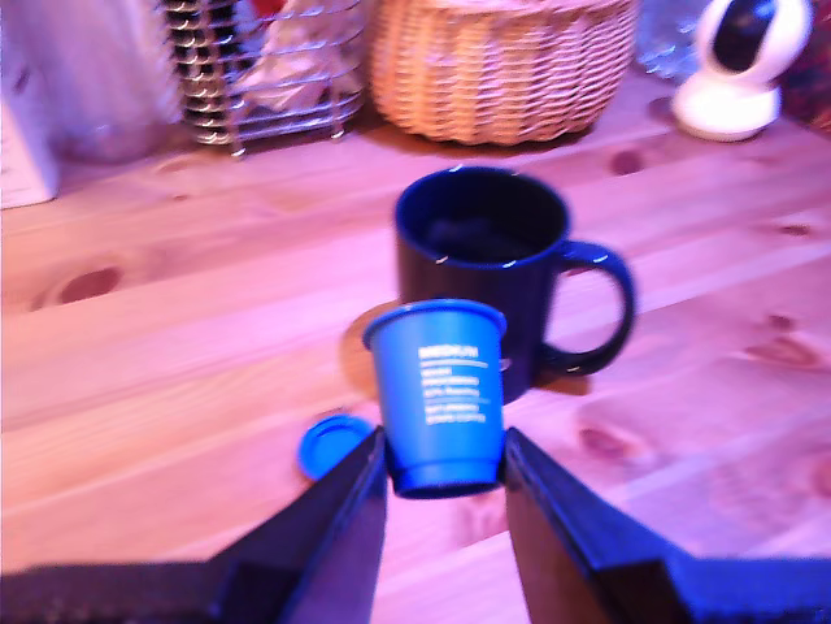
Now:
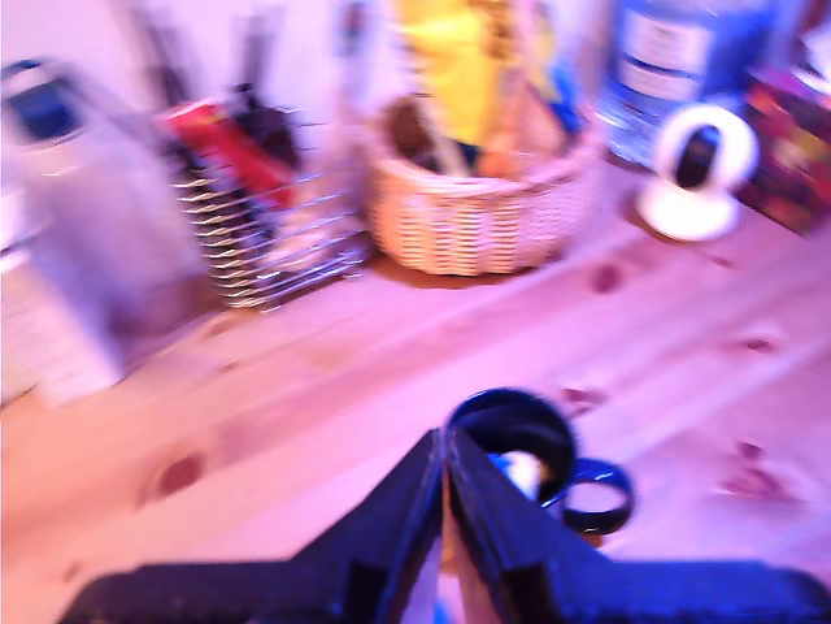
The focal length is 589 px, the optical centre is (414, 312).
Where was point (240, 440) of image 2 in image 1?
[172, 259]
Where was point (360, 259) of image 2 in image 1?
[349, 112]
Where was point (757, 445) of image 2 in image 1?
[791, 317]
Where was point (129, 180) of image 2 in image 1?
out of view
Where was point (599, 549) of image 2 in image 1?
[582, 397]
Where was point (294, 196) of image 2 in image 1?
[275, 1]
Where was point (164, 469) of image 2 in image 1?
[74, 278]
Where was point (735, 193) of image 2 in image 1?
[776, 104]
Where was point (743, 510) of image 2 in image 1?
[771, 377]
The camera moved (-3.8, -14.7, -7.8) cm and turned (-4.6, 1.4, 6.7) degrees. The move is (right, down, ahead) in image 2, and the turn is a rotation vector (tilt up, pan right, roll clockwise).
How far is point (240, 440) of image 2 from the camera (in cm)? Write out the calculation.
Same point in image 1: (172, 259)
Lens distortion: small
Corrected for the turn = (172, 259) rotated by (4.6, -1.4, -6.7) degrees = (145, 240)
Disparity in y = 240 - 440 = -200 px
Pixels from centre = 240 - 312 = -72 px
Depth = (focal length × move down - pixels from centre × move ahead) / disparity = (589 × (-14.7) - (-72) × (-7.8)) / (-200) = (-8658.3 - 561.6) / (-200) = -9219.9 / (-200) = 46.1 cm
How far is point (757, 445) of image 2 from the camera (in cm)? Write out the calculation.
Same point in image 1: (791, 317)
Lens distortion: small
Corrected for the turn = (791, 317) rotated by (4.6, -1.4, -6.7) degrees = (768, 227)
Disparity in y = 227 - 445 = -218 px
Pixels from centre = 227 - 312 = -85 px
Depth = (focal length × move down - pixels from centre × move ahead) / disparity = (589 × (-14.7) - (-85) × (-7.8)) / (-218) = (-8658.3 - 663) / (-218) = -9321.3 / (-218) = 42.8 cm
